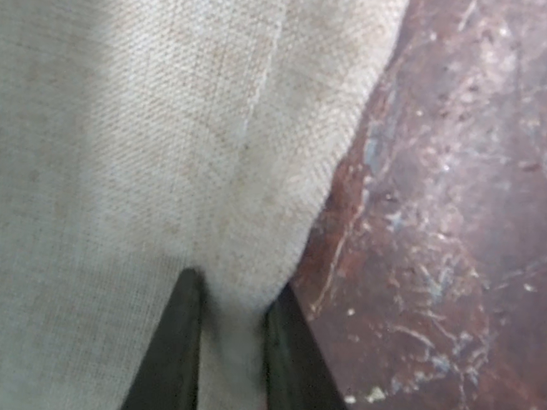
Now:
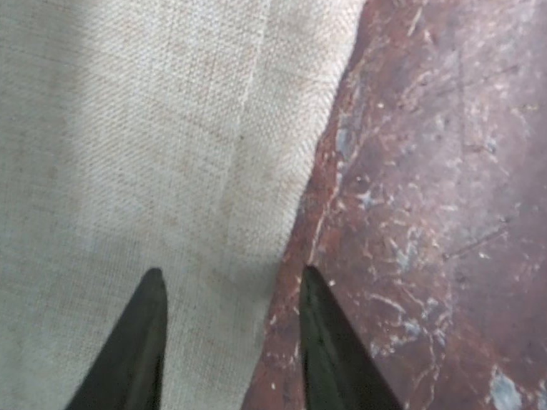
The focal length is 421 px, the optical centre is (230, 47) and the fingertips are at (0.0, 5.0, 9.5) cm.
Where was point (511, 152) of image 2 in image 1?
out of view
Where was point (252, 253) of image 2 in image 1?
[245, 284]
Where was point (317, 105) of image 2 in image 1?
[338, 121]
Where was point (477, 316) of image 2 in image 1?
[517, 355]
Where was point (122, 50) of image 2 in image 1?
[113, 38]
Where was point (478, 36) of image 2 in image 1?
[543, 34]
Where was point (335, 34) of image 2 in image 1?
[368, 33]
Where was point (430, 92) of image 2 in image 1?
[480, 99]
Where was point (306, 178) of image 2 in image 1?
[321, 202]
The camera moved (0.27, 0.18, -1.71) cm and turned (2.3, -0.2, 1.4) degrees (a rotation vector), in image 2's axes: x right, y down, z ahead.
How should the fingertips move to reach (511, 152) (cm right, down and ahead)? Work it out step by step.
In image 1: out of view, so can't triangulate
Depth by eye: about 10.0 cm
Right of the camera: about 6.7 cm
Down from the camera: about 2.3 cm
Offset = (right, down, depth) - fingertips = (6.7, 2.3, 10.0) - (0.0, 5.0, 9.5) = (6.7, -2.7, 0.5) cm
Would the fingertips close on that exact spot? no
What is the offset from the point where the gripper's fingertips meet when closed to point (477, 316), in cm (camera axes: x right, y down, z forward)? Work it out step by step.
In image 1: (517, 355)
Lens distortion: small
With the camera's turn undone = (517, 355) rotated by (-2.3, 0.2, -1.4) degrees = (536, 375)
Parallax in x = 536 - 477 = 59 px
Pixels from centre = 536 - 230 = 306 px
Depth = (focal length * move right - pixels from centre * move ahead) / parallax = (421 * 0.27 - 306 * (-1.71)) / 59 = (113.67 - (-523.26)) / 59 = 636.93 / 59 = 10.8 cm
Right of the camera: about 6.4 cm
Down from the camera: about 6.5 cm
Offset = (right, down, depth) - fingertips = (6.4, 6.5, 10.8) - (0.0, 5.0, 9.5) = (6.4, 1.5, 1.3) cm
Would the fingertips close on that exact spot? no
